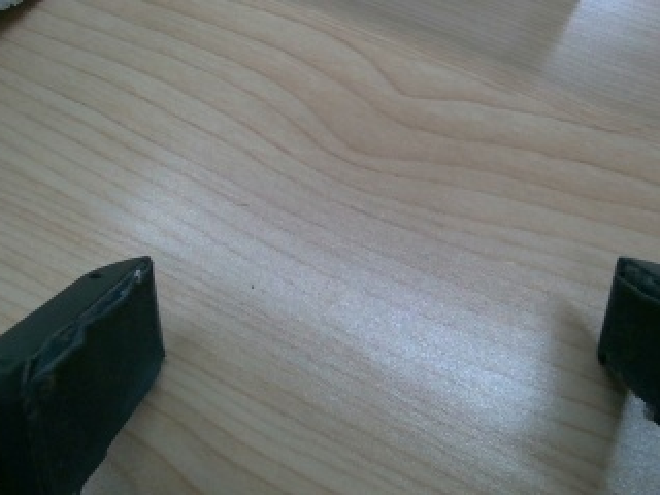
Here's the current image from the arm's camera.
The spot at (248, 242) lies at roughly 109 mm from the camera.
The spot at (568, 343) lies at roughly 97 mm from the camera.
The spot at (368, 300) lies at roughly 102 mm from the camera.
